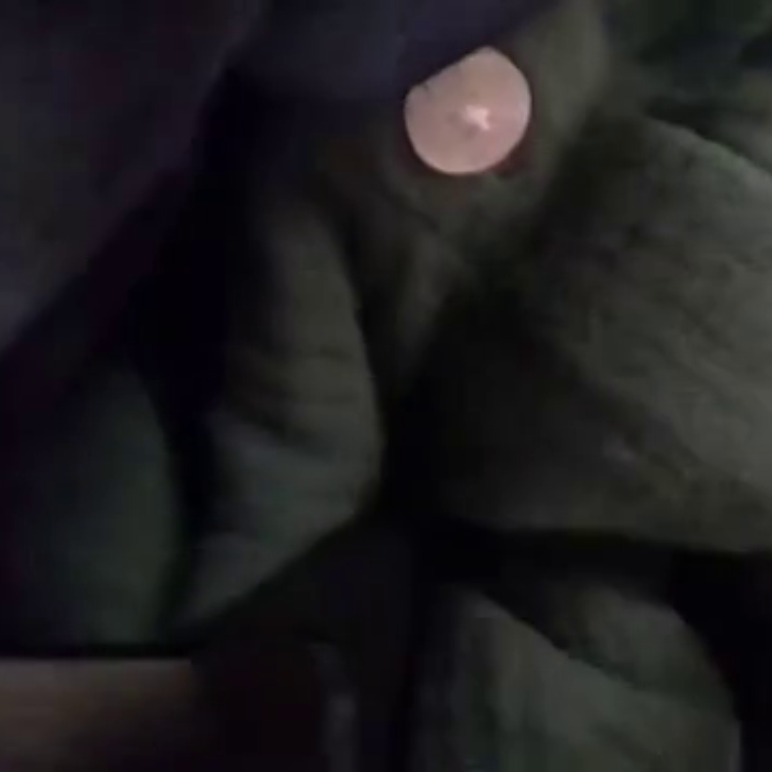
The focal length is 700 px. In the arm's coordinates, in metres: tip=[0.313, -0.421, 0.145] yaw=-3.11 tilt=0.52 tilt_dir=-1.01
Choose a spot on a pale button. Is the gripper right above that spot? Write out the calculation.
Pale button: pixel (466, 108)
Where the gripper would land: (533, 507)
Error right in the image ≈ 0.000 m
Error up in the image ≈ 0.048 m
Image right, in the arm's axes = (cos(yaw), sin(yaw)) = (cos(-3.11), sin(-3.11)) = (-1.000, -0.032)
Image up, in the arm's axes = (-sin(yaw), cos(yaw)) = (0.032, -1.000)
Move = error right · image right + error up · image up = 0.000 · (-1.000, -0.032) + 0.048 · (0.032, -1.000) = (0.002, -0.048) m
Target = tip + move = (0.313, -0.421) + (0.002, -0.048) = (0.315, -0.469) m
Distance to move = √(0.002² + (-0.048)²) = 0.048 m
Lined up (within 0.02 m)? 0.048 ≥ 0.02, so no
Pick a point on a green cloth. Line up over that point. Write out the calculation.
Green cloth: pixel (573, 642)
Where the gripper would land: (533, 507)
Error right in the image ≈ 0.011 m
Error up in the image ≈ -0.012 m
Image right, in the arm's axes = (cos(yaw), sin(yaw)) = (cos(-3.11), sin(-3.11)) = (-1.000, -0.032)
Image up, in the arm's axes = (-sin(yaw), cos(yaw)) = (0.032, -1.000)
Move = error right · image right + error up · image up = 0.011 · (-1.000, -0.032) + (-0.012) · (0.032, -1.000) = (-0.011, 0.012) m
Target = tip + move = (0.313, -0.421) + (-0.011, 0.012) = (0.302, -0.409) m
Distance to move = √((-0.011)² + 0.012²) = 0.016 m
Lined up already (within 0.02 m)? 0.016 < 0.02, so yes
